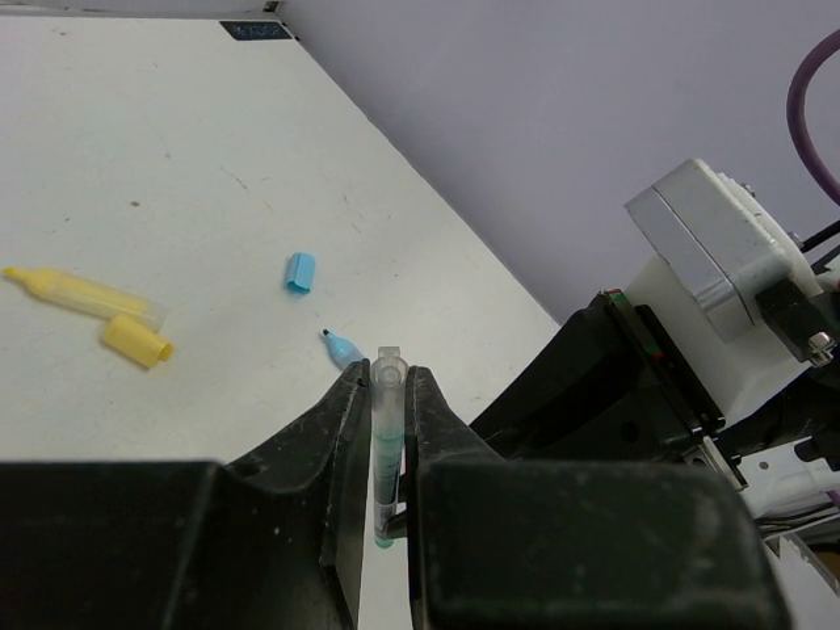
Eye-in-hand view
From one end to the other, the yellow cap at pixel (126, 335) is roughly 4.4 cm.
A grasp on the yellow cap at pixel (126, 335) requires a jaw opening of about 2.4 cm.
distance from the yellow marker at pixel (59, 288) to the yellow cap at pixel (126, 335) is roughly 5.5 cm
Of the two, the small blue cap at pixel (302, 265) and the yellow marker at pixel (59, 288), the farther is the small blue cap.
